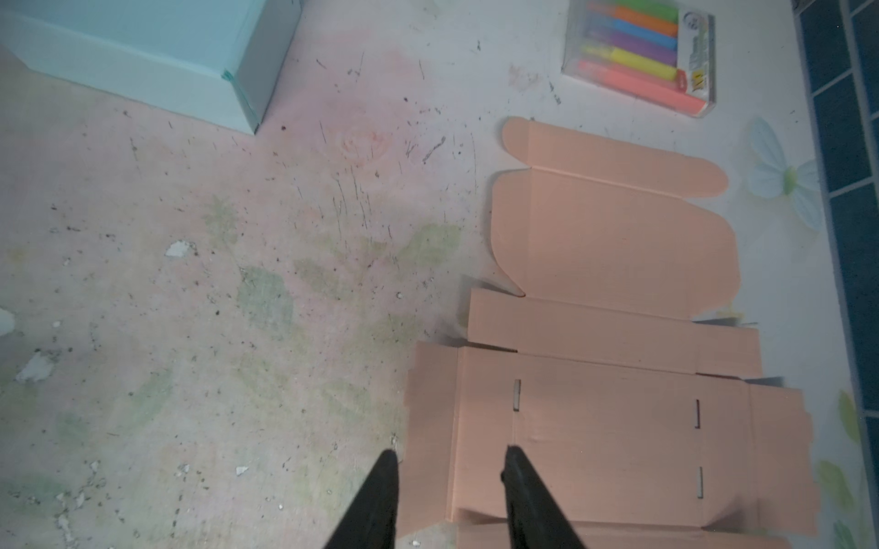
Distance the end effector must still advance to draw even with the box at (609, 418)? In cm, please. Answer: 10.1 cm
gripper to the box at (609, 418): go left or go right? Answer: right
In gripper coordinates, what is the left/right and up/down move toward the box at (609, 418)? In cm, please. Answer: 12.1 cm to the right / 9.6 cm down
